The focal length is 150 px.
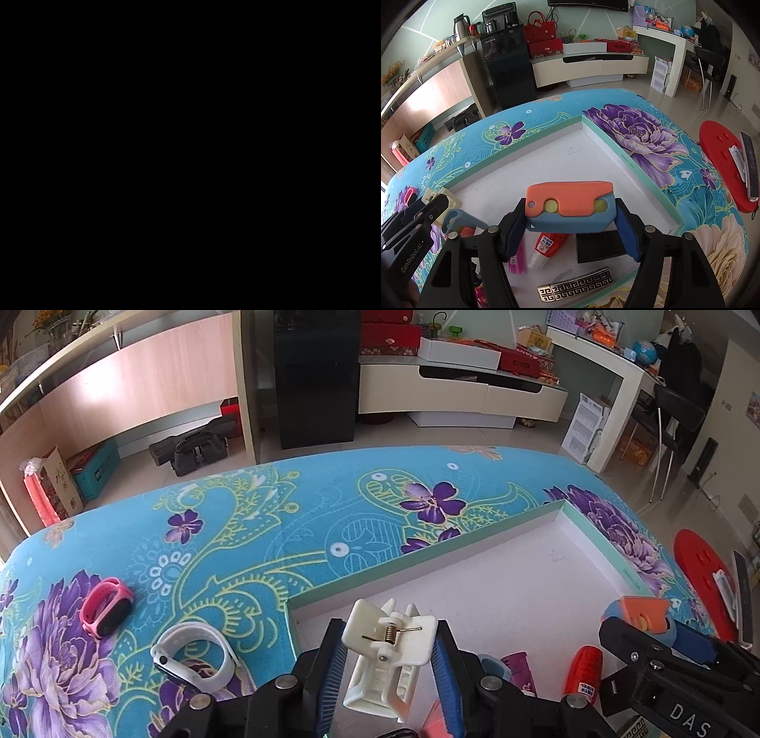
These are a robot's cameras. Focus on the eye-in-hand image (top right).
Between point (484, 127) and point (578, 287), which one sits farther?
point (484, 127)

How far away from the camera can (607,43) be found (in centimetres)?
102.4

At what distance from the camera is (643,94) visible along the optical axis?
1206 millimetres

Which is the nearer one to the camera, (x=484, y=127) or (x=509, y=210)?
(x=509, y=210)

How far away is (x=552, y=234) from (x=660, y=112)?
349 millimetres

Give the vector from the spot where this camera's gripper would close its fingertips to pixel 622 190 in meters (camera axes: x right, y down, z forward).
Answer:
(0.069, 0.000, 0.054)

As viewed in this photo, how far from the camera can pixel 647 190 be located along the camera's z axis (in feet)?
0.55

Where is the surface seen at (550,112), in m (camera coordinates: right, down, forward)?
(-0.040, -0.105, 0.292)

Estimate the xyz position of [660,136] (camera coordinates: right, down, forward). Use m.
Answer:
(0.171, -0.050, 0.233)

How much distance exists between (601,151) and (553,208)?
0.483ft

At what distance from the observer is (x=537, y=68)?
3.162 ft

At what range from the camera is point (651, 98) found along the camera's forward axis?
1168 mm

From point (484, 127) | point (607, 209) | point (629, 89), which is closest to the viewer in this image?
point (607, 209)

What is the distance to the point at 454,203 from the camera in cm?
13.5

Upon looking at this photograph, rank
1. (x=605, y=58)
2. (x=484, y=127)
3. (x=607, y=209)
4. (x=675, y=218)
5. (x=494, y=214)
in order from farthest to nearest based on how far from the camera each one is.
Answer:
(x=605, y=58)
(x=484, y=127)
(x=494, y=214)
(x=675, y=218)
(x=607, y=209)

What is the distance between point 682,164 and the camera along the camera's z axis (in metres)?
0.19

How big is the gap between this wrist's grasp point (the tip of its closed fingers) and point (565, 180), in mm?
73

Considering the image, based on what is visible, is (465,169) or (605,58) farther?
(605,58)

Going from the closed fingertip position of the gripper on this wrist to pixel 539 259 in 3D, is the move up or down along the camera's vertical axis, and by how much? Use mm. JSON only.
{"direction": "down", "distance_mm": 63}

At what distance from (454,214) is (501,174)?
11.3cm

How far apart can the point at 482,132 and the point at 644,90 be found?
5.129ft

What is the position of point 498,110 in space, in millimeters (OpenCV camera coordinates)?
(-639, -468, 1129)

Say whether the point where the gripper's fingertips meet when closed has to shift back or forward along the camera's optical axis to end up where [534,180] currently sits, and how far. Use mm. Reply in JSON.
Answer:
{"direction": "forward", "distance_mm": 75}

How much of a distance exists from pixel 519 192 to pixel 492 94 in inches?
53.46

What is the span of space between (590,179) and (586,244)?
10.0cm

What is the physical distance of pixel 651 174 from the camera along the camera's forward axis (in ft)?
0.62

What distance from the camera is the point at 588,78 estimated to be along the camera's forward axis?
1.24 metres
